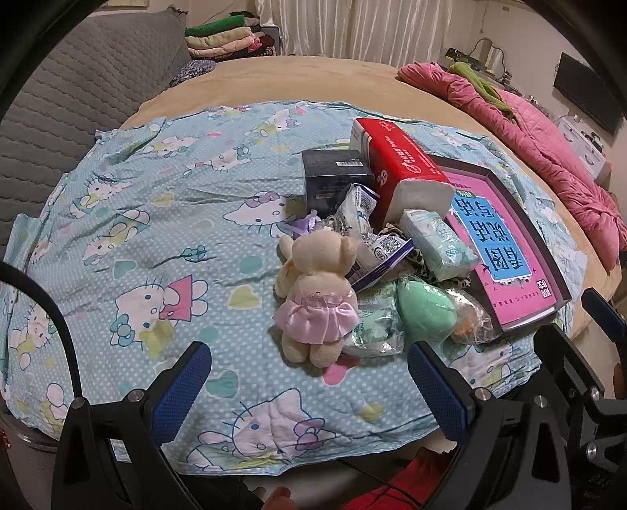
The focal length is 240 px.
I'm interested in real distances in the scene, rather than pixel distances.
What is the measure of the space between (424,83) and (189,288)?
4.045 ft

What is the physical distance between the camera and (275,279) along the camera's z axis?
0.230 m

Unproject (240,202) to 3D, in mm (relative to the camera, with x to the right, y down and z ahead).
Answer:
(-90, -92, 290)

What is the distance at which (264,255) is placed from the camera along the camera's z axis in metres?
0.239

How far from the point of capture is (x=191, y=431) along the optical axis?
0.489 ft

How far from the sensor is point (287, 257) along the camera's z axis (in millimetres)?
229

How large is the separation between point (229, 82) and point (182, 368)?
96.2 cm

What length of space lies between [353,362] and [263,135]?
1.345 feet

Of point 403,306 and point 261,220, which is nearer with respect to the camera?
point 403,306

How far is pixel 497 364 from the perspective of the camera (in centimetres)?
18.8

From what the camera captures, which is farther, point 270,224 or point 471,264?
point 270,224

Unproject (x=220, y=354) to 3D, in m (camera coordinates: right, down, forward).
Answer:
(-0.074, 0.065, 0.179)

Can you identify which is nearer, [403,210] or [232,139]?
[403,210]

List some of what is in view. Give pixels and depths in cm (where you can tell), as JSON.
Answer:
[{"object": "dark blue box", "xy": [333, 177], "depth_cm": 23.1}, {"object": "grey quilted headboard", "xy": [78, 97]}, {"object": "blue cartoon-cat sheet", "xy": [156, 235], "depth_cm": 24.7}, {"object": "green sponge egg", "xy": [425, 314], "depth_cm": 16.8}, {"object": "cream plush bear", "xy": [313, 290], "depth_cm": 16.9}]

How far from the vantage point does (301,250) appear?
18.0 cm

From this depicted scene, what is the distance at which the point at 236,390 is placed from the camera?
16.8 centimetres

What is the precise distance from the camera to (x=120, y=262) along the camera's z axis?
213 mm

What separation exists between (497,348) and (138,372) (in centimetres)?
35.6
